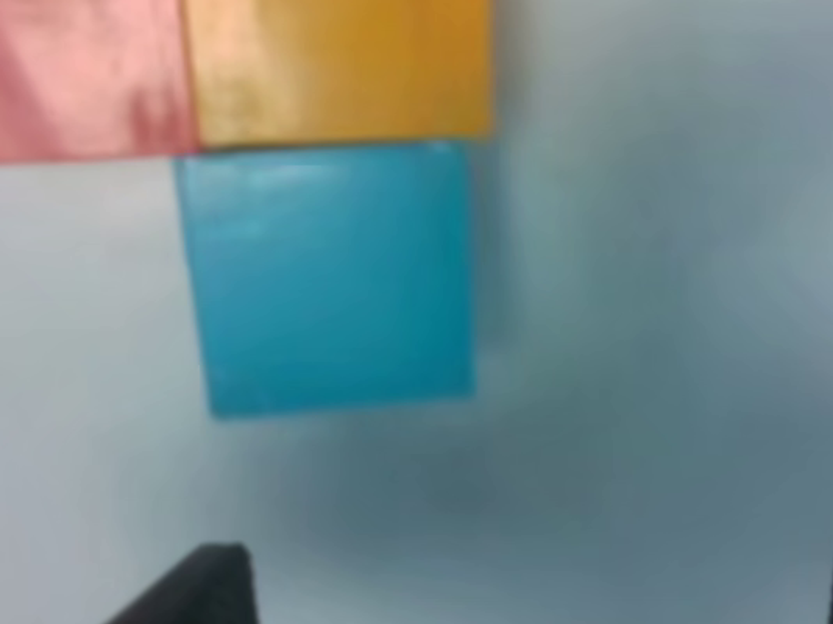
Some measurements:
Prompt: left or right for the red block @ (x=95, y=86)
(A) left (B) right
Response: (A) left

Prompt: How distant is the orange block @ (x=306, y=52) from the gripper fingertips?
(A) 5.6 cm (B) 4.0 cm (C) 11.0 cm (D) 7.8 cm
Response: (D) 7.8 cm

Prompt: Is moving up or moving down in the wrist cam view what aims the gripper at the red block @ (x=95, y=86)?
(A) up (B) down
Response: (A) up

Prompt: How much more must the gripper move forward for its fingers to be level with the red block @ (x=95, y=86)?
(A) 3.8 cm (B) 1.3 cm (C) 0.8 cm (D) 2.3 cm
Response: (A) 3.8 cm

